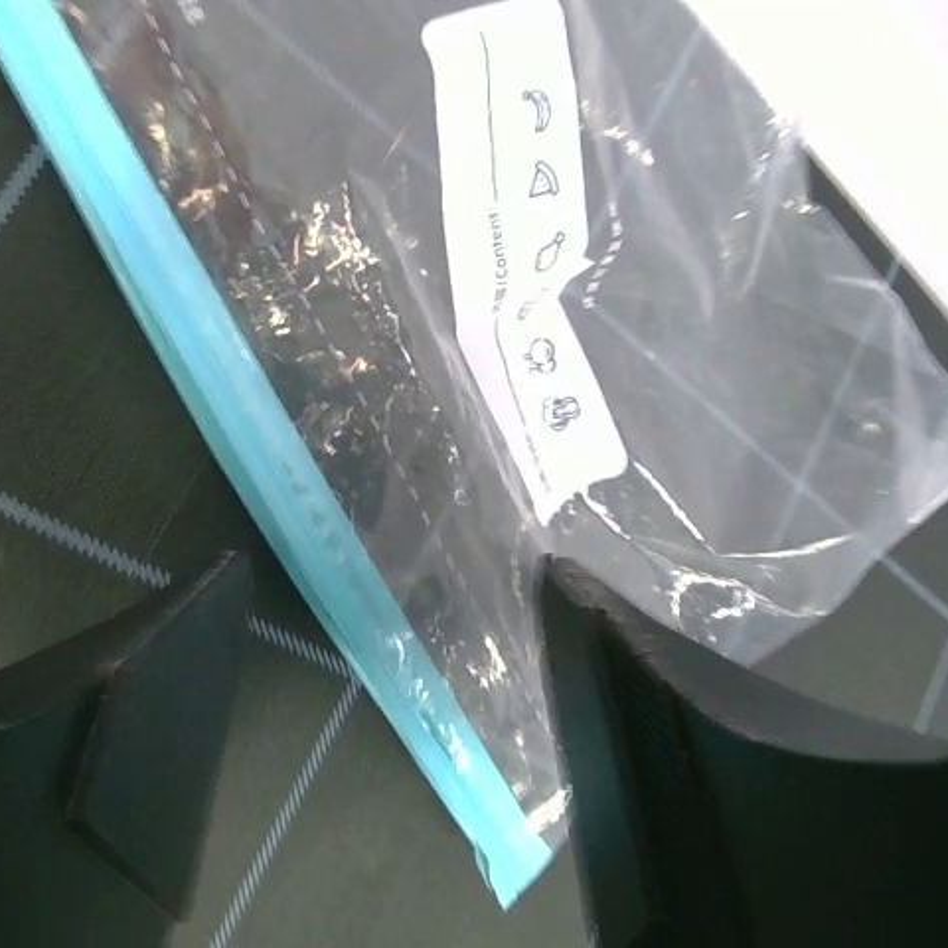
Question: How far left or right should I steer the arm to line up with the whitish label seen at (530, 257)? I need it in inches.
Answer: Right by 1.3 in.

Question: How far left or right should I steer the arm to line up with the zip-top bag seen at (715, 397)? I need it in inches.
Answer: Right by 3.6 in.

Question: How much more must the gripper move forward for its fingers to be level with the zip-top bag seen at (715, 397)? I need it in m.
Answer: Approx. 0.073 m.

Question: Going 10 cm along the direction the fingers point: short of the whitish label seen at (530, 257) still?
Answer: No.

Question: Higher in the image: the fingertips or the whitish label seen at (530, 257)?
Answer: The whitish label seen at (530, 257).

